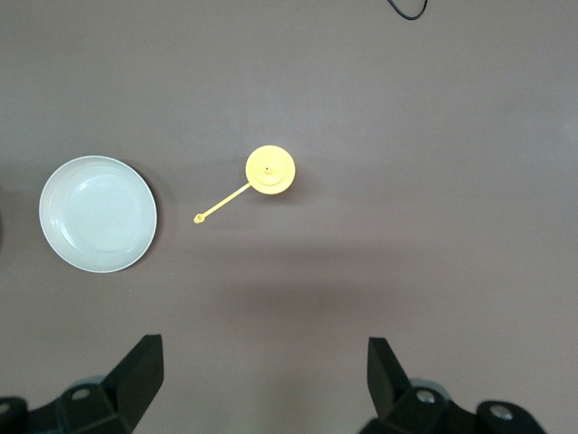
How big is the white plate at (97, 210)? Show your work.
Physical size ≈ 19.7 cm
Edges: (44, 187), (151, 240)
Size in pixels = sqrt((151 - 44)^2 + (240 - 187)^2) = 119 px
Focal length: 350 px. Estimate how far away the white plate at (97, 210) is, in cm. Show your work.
Depth = focal length * physical size / size in pixels = 350 * 19.7 / 119 = 57.9 cm
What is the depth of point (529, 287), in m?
0.627
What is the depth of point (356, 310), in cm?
63.1
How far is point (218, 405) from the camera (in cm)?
65.2
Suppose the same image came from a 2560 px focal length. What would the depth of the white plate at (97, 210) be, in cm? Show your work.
Depth = focal length * physical size / size in pixels = 2560 * 19.7 / 119 = 423.8 cm
